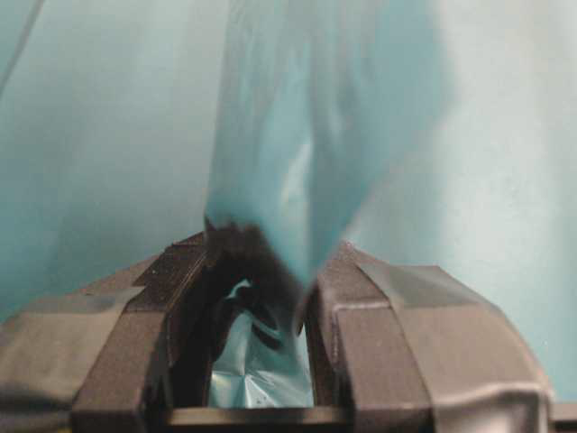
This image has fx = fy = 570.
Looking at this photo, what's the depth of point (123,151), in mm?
174 millimetres
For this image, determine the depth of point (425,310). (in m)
0.081 metres
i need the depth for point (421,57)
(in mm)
205 millimetres
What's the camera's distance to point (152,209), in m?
0.167 metres
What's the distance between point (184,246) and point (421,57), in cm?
12.8 centimetres
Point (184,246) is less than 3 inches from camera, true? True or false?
false
